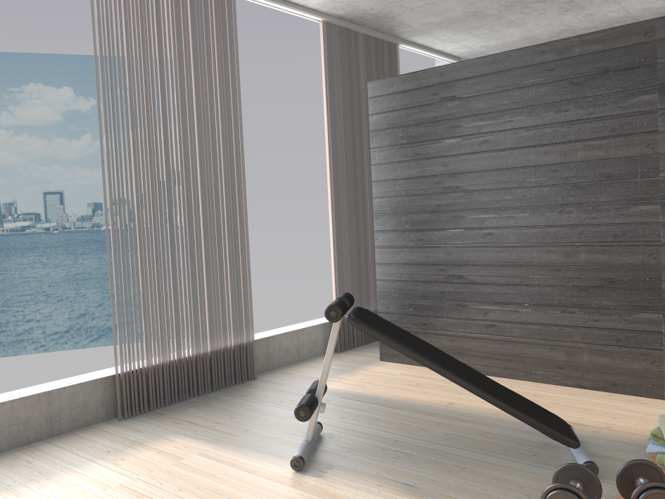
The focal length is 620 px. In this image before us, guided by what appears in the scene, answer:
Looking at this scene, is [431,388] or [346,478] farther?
[431,388]

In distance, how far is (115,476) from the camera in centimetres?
284

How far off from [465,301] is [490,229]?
21.1 inches

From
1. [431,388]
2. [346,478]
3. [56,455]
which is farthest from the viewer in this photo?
[431,388]

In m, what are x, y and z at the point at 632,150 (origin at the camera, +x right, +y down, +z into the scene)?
(1.72, -0.57, 3.60)

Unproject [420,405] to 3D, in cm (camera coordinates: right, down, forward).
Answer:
(52, 92, 370)

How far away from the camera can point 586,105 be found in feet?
12.3

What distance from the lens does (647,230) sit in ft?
11.7

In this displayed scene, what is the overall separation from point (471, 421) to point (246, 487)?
4.33ft

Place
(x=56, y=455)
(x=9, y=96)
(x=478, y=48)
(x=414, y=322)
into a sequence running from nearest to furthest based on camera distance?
(x=56, y=455) < (x=414, y=322) < (x=478, y=48) < (x=9, y=96)

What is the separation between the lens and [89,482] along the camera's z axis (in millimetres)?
2785

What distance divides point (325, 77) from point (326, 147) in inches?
22.1

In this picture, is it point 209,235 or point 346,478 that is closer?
point 346,478

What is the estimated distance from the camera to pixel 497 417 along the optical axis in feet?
11.2

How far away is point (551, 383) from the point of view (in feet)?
13.1

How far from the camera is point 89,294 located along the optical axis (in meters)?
31.4

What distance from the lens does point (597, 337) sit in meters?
3.79

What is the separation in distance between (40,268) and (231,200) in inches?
1167

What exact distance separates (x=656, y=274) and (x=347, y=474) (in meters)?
2.12

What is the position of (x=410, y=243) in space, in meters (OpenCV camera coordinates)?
(0.57, -0.04, 4.60)

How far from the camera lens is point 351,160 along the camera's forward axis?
534 centimetres

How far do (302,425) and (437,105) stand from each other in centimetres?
237
